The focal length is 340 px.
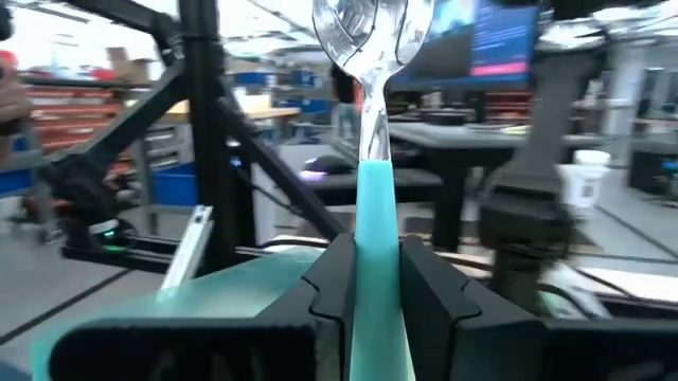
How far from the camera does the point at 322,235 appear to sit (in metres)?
0.395

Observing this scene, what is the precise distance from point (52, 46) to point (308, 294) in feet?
12.655

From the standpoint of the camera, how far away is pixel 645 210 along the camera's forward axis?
3283mm

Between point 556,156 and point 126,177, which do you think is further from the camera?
point 126,177

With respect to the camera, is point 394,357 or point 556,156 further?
point 556,156

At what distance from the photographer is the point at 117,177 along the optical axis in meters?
3.002

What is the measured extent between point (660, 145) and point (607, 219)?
4.255 ft

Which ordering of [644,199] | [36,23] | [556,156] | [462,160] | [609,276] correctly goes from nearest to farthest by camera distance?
[556,156] < [609,276] < [462,160] < [36,23] < [644,199]

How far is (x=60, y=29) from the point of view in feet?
9.441

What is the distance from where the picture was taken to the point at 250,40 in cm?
477.5

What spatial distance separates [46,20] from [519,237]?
154.57 inches

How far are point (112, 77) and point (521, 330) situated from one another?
357.9 centimetres

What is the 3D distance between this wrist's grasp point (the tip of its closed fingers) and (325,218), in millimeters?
284

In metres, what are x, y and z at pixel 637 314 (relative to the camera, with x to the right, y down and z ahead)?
(0.316, 0.132, 0.362)

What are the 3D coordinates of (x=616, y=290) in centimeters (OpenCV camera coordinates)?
(33.9, 12.2, 41.8)

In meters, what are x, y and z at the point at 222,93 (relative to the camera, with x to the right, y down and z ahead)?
(-0.134, -0.111, 0.388)

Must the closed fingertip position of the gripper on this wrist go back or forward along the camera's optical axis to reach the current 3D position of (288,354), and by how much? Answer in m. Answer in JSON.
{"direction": "back", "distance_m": 0.073}

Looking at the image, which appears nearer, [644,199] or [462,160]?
[462,160]

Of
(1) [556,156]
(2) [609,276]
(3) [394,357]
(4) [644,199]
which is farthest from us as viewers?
(4) [644,199]

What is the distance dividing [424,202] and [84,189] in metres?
0.625

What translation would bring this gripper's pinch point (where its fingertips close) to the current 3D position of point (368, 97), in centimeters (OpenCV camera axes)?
(-0.2, -4.8, -0.3)

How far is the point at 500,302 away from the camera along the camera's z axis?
6.4 cm

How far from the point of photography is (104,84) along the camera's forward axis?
2.792 meters

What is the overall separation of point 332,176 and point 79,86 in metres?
2.848

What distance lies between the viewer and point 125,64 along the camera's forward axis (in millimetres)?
2997

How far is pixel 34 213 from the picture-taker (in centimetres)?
257.0

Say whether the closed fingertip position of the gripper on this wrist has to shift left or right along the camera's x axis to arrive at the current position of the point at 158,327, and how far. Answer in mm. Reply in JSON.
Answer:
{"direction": "left", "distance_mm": 29}
